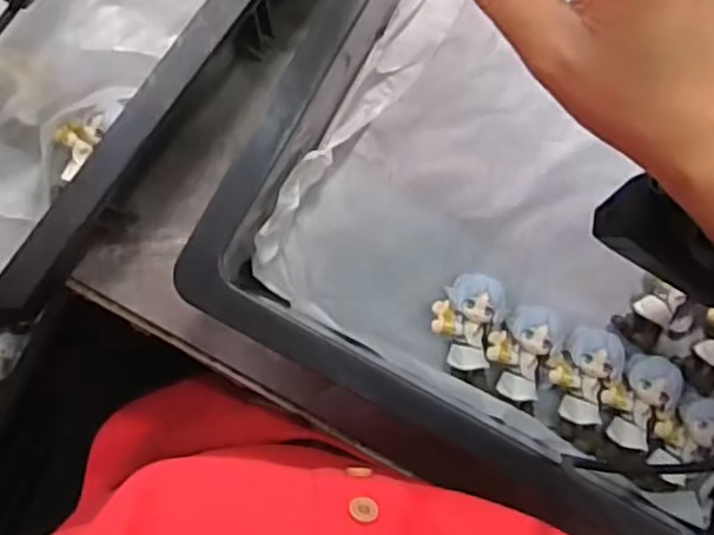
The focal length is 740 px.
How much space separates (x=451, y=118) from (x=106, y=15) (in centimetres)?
18.9

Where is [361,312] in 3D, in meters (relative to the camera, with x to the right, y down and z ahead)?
(0.002, 0.025, 0.410)

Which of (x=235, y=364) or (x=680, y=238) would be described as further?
(x=235, y=364)

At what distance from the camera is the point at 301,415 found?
42.2cm

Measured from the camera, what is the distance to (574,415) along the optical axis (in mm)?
393

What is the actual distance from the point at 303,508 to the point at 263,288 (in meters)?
0.134

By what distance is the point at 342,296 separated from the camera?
411 millimetres

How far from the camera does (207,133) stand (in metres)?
0.419

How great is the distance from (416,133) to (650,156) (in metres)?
0.178

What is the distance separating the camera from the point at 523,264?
41.8 centimetres

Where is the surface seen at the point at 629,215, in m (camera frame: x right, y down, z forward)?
(0.120, -0.023, 0.328)

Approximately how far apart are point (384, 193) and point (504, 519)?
0.622ft

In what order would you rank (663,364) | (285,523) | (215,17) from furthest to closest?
(663,364) > (215,17) > (285,523)

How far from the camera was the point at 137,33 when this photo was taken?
0.369 m

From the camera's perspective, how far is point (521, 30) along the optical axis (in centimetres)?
24.5

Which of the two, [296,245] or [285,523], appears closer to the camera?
[285,523]

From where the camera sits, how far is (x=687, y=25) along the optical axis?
23.3cm

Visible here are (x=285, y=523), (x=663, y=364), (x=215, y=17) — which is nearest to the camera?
(x=285, y=523)

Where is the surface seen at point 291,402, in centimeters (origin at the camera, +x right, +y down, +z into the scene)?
(-3.7, 7.6, 41.8)

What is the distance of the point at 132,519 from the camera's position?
0.838 feet

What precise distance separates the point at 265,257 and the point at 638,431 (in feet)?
0.698

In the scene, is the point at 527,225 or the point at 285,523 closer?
the point at 285,523

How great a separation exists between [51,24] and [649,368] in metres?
0.354
